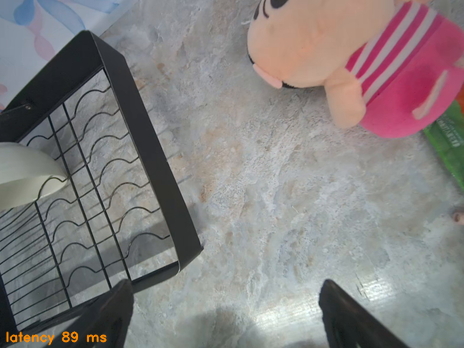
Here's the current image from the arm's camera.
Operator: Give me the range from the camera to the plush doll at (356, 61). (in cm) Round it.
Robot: Somewhere near 16 cm.
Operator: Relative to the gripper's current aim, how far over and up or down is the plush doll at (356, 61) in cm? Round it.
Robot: Shift it 10 cm to the right and 9 cm up.
